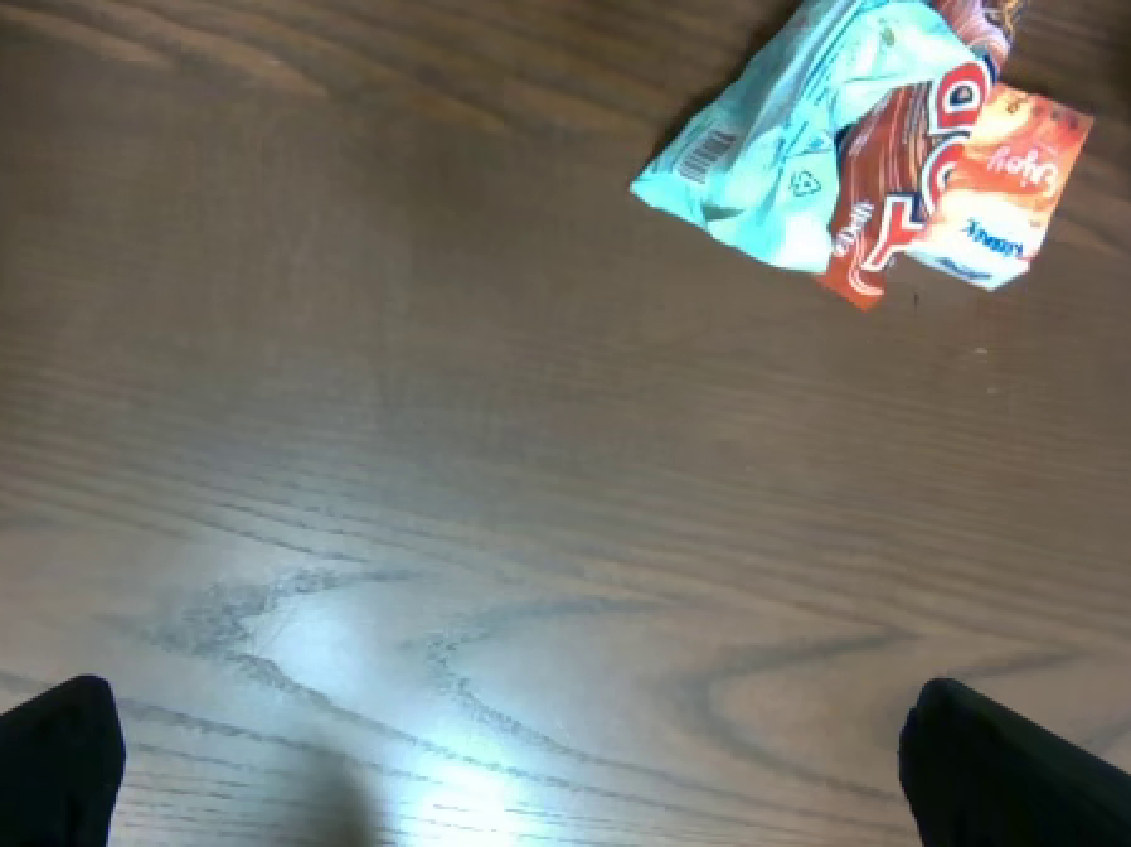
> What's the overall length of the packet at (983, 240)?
7.1 cm
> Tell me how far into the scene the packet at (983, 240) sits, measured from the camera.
31.4 cm
